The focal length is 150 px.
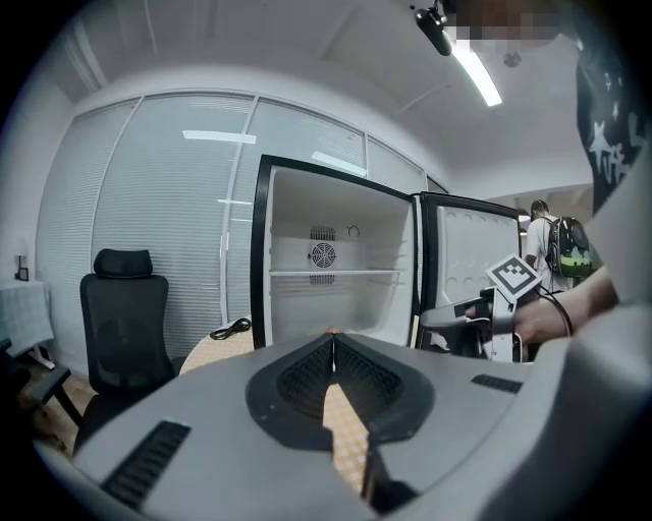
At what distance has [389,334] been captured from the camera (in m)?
0.445

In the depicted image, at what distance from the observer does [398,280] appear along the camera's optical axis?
0.432 meters

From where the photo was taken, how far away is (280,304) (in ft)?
1.492

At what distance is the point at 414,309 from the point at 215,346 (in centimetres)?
62.8

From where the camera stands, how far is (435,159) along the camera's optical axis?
6.544ft

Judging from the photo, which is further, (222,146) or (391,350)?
(222,146)

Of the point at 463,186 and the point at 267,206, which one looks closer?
the point at 267,206

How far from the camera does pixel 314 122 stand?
1100 mm

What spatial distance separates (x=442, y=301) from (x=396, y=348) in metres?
0.375

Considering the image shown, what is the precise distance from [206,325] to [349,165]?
1.660 m

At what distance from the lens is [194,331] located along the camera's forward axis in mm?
735

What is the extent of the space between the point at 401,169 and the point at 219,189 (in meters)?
1.879

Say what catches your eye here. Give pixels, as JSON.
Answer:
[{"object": "black cable", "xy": [229, 329]}]

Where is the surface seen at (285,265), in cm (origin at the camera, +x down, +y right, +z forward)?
(1.5, -13.0, 46.2)

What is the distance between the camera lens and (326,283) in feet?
1.717

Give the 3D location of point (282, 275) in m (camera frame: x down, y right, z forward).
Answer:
(0.031, -0.091, 0.300)

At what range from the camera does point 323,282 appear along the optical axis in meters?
0.519

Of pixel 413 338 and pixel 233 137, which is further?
pixel 233 137
